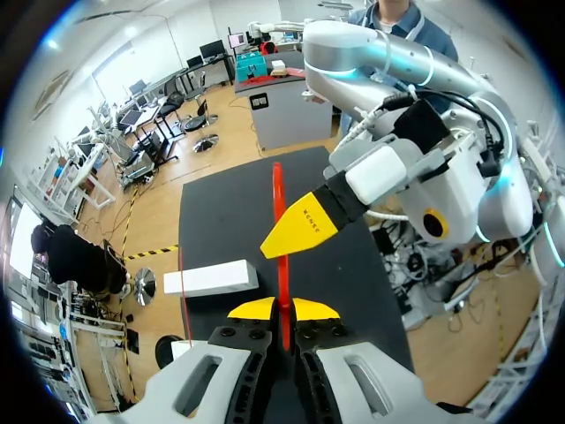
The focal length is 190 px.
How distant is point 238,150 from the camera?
204.4 cm

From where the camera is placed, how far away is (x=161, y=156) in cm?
211.6

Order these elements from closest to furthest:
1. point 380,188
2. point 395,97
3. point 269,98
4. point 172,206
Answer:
point 380,188 → point 395,97 → point 269,98 → point 172,206

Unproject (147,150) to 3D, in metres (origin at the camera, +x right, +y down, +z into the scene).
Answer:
(-1.878, -0.917, 1.892)

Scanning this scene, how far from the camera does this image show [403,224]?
1119 mm

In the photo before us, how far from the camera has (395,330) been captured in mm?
421

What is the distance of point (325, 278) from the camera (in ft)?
1.749

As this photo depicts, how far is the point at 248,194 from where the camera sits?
714mm

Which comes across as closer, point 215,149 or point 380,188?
point 380,188

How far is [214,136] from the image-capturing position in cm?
224.0

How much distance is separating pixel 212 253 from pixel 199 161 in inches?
73.46

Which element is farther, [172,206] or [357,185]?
[172,206]

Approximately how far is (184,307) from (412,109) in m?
0.720

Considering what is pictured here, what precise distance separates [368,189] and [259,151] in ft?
6.761

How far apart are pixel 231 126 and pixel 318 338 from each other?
276.5 cm

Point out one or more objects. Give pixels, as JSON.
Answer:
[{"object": "thin red tape", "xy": [279, 196]}]

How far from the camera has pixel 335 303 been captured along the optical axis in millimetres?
492

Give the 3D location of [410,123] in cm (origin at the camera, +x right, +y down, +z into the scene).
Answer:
(10.2, -7.8, 11.4)
